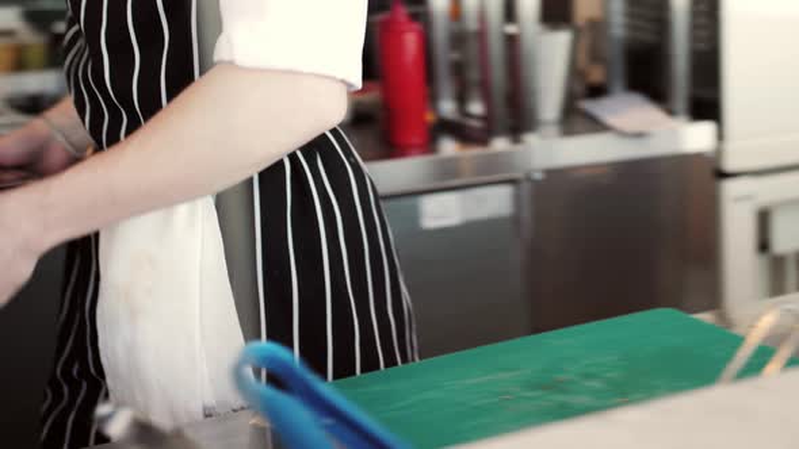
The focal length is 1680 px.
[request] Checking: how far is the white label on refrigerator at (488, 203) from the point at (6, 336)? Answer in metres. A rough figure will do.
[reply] 1.0
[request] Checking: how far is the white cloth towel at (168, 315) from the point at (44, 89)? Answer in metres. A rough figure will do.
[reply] 1.9
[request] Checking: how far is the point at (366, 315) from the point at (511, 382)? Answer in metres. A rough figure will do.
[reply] 0.4
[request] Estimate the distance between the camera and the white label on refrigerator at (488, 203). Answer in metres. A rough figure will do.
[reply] 3.6
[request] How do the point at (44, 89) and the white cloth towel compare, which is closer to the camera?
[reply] white cloth towel
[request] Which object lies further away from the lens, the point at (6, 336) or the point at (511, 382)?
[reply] point at (6, 336)
